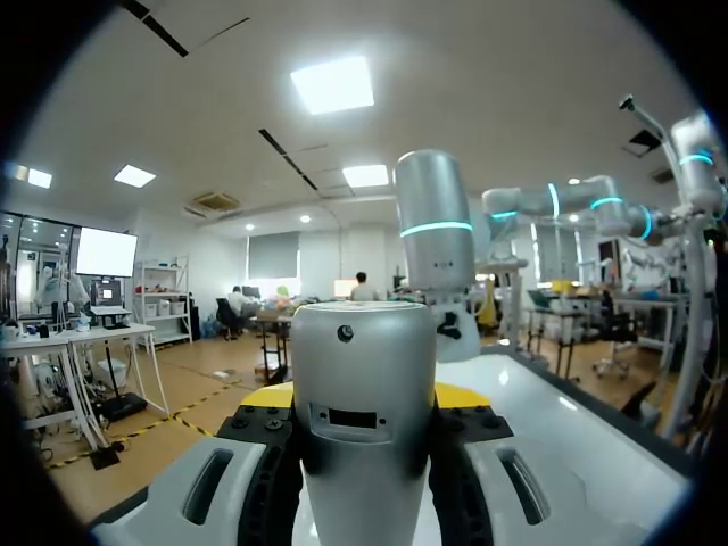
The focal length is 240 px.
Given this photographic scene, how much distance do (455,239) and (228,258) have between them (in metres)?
5.96

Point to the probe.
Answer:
(364, 388)

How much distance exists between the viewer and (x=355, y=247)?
512.8 cm

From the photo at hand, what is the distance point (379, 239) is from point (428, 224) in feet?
16.20

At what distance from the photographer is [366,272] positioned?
16.688 feet

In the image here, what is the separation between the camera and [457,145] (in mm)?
2422

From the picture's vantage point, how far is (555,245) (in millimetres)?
3888

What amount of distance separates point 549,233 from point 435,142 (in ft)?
11.51

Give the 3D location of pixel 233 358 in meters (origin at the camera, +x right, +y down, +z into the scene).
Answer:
(-1.989, 1.137, 2.995)

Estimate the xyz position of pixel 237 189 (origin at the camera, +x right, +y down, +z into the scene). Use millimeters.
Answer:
(-2104, -1459, 3211)

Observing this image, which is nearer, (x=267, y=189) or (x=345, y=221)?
(x=267, y=189)

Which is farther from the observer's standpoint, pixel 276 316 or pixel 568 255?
pixel 568 255

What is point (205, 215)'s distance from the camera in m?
3.94

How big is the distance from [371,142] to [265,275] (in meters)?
3.80

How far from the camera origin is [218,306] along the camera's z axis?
453.6 centimetres

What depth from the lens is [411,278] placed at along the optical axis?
0.985 feet

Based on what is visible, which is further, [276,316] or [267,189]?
[267,189]

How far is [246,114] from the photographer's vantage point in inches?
65.11
